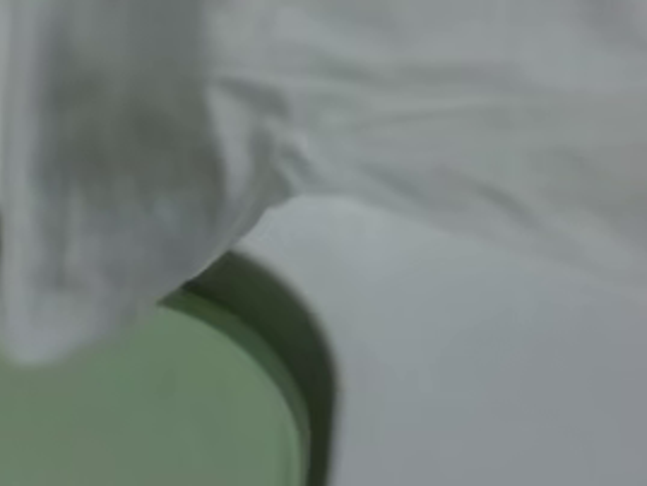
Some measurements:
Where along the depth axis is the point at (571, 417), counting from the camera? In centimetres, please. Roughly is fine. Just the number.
30

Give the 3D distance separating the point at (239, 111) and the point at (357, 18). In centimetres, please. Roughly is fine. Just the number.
3

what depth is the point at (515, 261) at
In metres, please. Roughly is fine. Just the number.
0.28

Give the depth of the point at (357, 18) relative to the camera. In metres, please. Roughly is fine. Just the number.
0.26

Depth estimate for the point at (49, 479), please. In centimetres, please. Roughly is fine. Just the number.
33

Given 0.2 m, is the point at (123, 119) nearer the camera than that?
no

